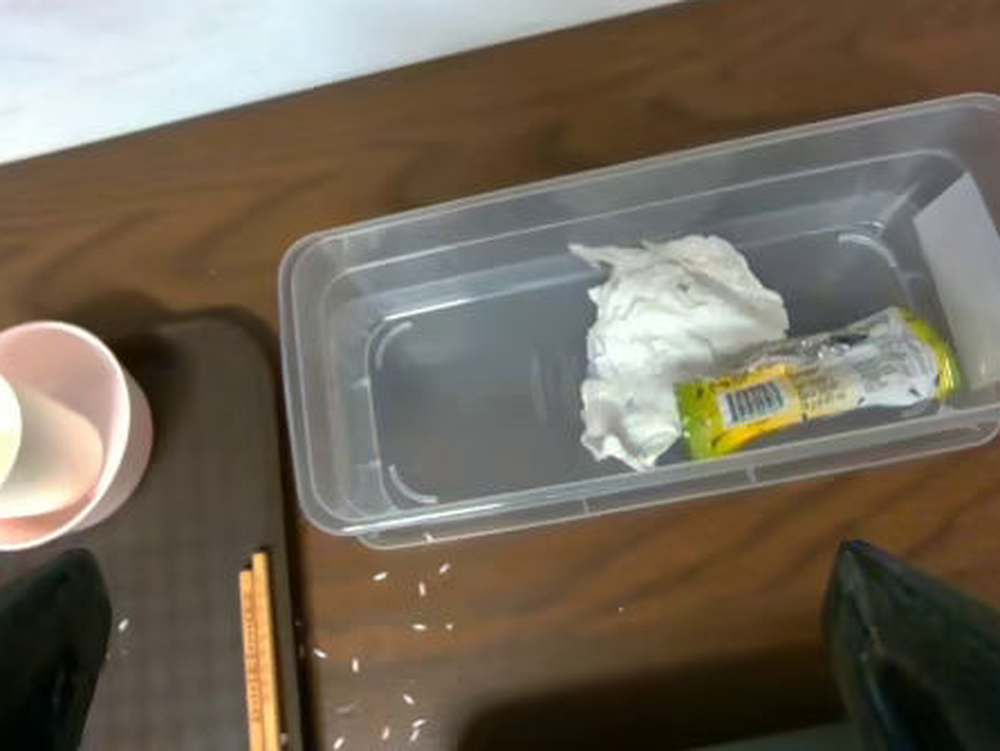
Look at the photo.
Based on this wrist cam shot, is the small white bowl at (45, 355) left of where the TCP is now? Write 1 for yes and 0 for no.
1
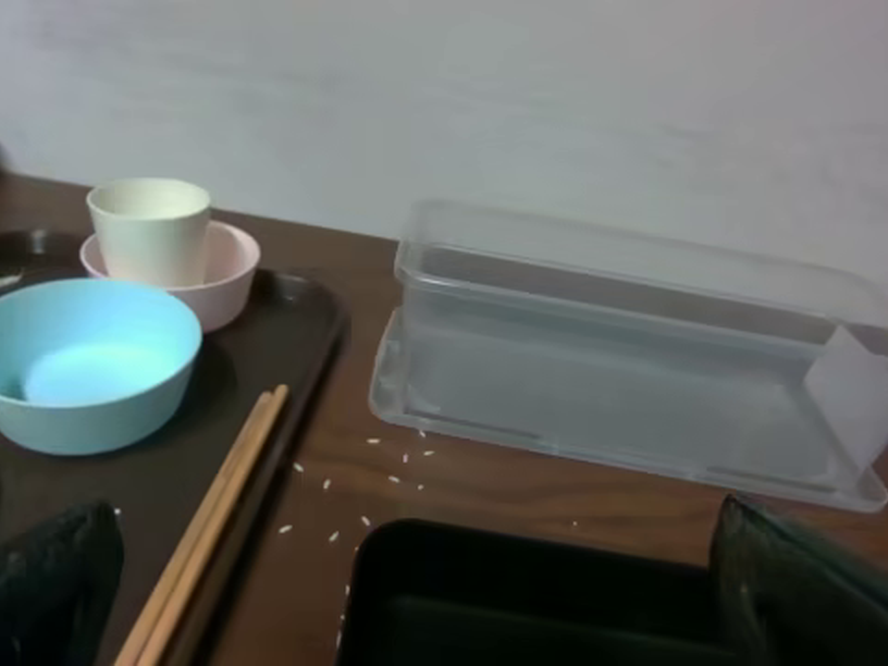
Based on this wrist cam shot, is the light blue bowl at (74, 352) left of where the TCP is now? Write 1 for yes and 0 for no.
1
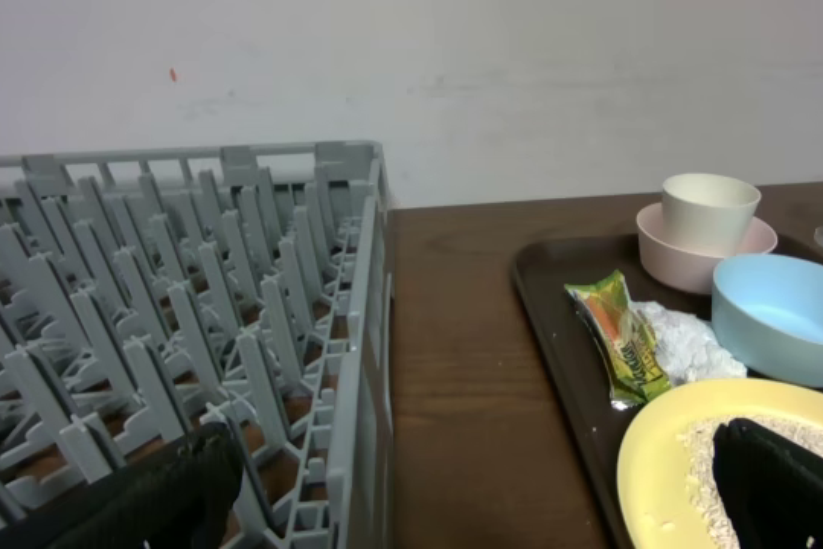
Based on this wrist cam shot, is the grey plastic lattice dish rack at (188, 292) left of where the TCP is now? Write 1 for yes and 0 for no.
1
